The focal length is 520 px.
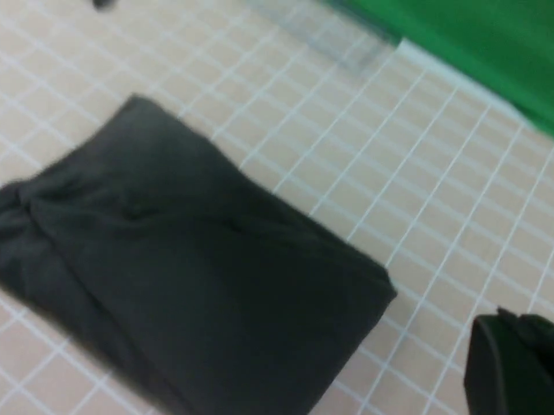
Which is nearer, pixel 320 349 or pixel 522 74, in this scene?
pixel 320 349

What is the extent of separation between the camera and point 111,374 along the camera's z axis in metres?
0.46

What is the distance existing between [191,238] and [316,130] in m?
0.21

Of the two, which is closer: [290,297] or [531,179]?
[290,297]

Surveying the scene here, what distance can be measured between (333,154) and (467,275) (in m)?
0.20

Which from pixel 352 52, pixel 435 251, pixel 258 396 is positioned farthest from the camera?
pixel 352 52

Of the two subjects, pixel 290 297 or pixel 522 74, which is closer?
pixel 290 297

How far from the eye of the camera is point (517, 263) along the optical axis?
55.4cm

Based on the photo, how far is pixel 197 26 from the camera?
0.70 m

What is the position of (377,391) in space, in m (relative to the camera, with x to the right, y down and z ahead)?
(0.091, 0.168, 0.468)

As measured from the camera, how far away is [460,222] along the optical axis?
22.73 inches

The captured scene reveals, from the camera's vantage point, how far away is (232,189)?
0.56 meters

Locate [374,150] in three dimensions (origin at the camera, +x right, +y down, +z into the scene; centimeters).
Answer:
(11.7, -6.9, 62.3)

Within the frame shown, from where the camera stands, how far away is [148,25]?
27.39 inches

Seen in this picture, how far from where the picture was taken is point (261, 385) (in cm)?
44.5

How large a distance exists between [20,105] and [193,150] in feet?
0.64

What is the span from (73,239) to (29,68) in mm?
257

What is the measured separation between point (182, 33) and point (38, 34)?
169 mm

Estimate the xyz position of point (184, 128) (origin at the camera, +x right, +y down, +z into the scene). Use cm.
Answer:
(-10.4, -8.9, 60.5)

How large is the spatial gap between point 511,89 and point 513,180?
12.4 centimetres

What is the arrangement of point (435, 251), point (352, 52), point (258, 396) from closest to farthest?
1. point (258, 396)
2. point (435, 251)
3. point (352, 52)

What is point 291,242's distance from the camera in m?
0.52

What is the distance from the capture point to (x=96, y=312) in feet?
1.54
